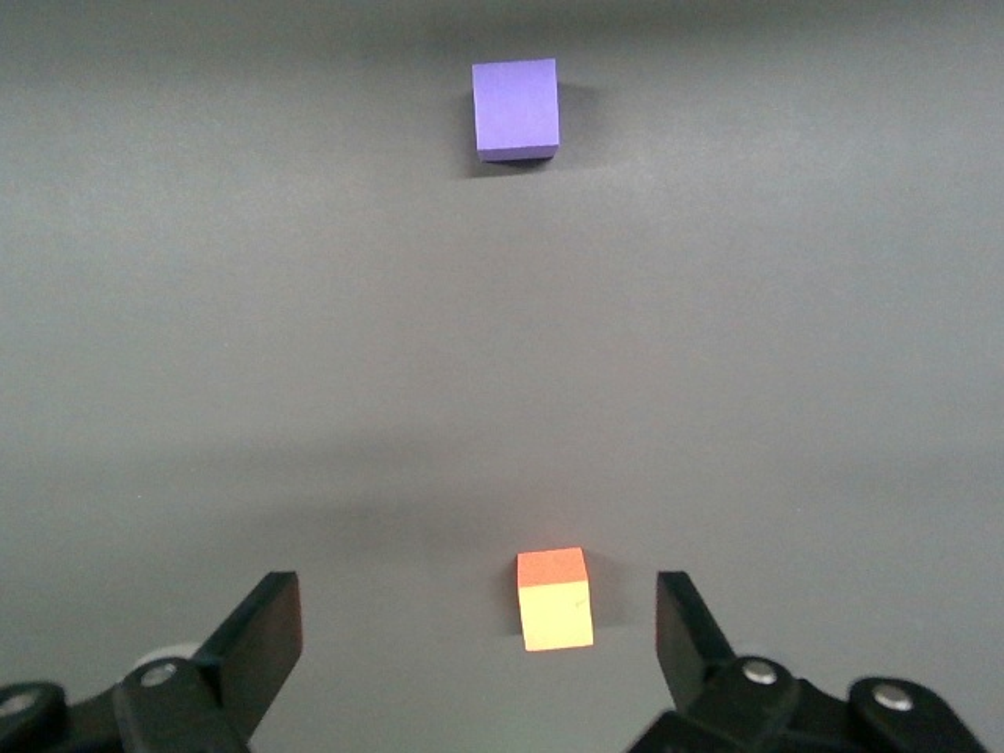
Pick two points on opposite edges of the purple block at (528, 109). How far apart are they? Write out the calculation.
True size ≈ 5.9 cm
Opposite edges: (476, 113), (557, 107)
Size in the image = √((557 − 476)² + (113 − 107)²) = 81 px
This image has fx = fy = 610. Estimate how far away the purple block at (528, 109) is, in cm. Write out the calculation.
Distance from the camera = focal length × true size ÷ size in the image = 610 × 5.9 ÷ 81 = 44.4 cm
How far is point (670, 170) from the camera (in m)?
0.498
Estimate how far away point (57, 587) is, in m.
0.579
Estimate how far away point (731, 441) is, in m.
0.543
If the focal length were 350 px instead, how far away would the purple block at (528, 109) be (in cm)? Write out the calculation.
Distance from the camera = focal length × true size ÷ size in the image = 350 × 5.9 ÷ 81 = 25.5 cm
